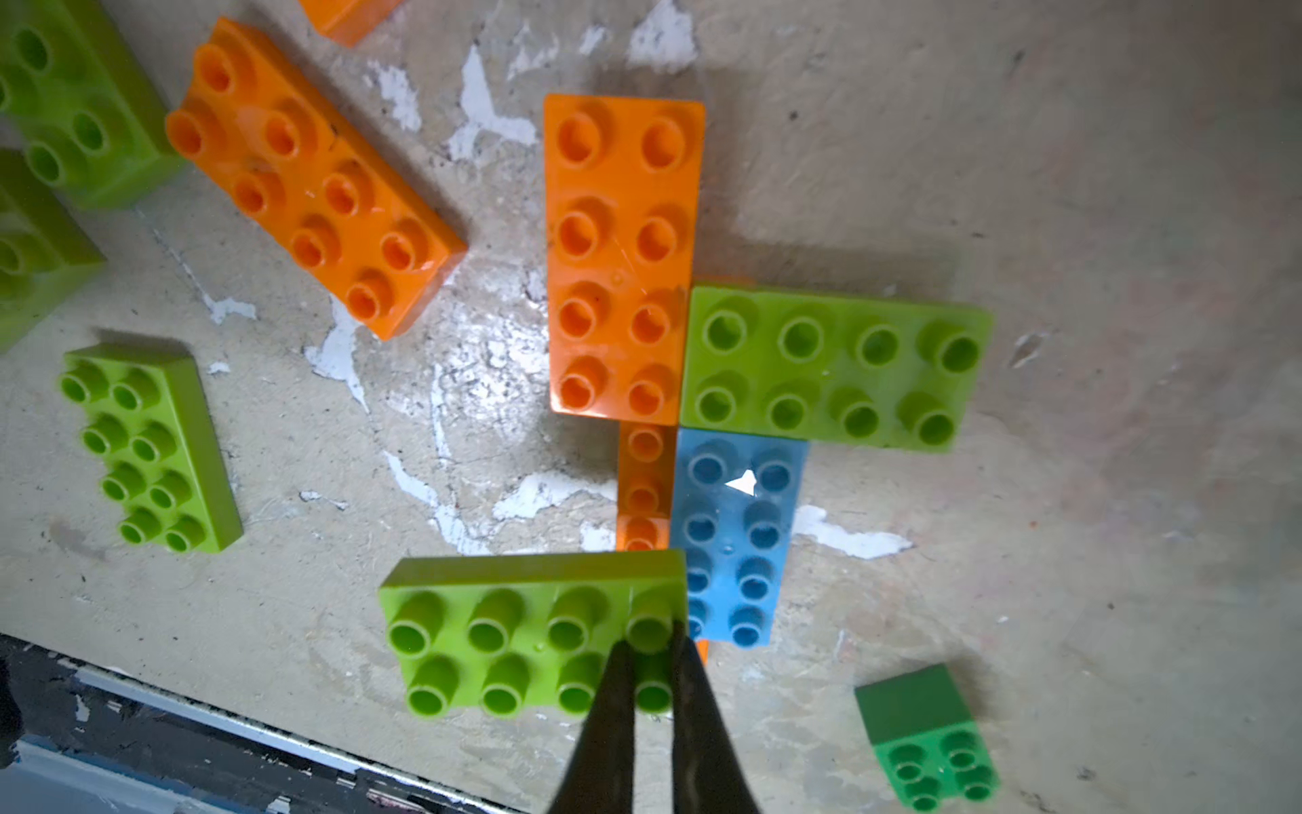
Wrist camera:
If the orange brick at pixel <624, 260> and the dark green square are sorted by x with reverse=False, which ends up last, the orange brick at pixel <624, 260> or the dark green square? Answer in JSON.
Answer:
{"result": "the dark green square"}
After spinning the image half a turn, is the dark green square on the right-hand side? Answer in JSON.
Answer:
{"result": "no"}
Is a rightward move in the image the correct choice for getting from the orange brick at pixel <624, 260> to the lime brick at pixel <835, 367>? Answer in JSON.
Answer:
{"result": "yes"}
